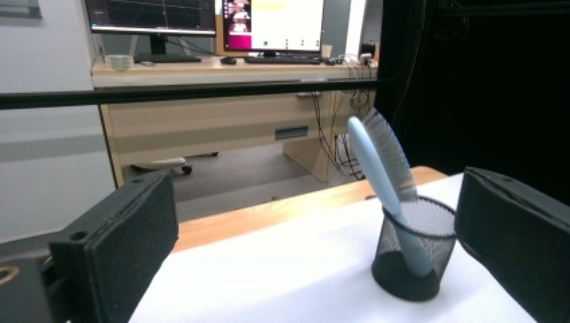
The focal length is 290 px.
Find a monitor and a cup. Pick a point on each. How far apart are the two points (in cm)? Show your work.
Monitor: at (272, 27), depth: about 169.5 cm
Cup: at (416, 242), depth: about 31.0 cm
Difference across the image: about 89.4 cm
Depth difference = 169.5 - 31.0 = 138.5 cm
Straight-line distance = sqrt(difference across the image^2 + depth difference^2) = sqrt(89.4^2 + 138.5^2) = 164.8 cm
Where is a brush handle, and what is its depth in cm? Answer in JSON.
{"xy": [418, 263], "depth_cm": 32.2}
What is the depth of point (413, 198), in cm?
30.4
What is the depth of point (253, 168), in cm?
205.9
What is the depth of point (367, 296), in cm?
34.6
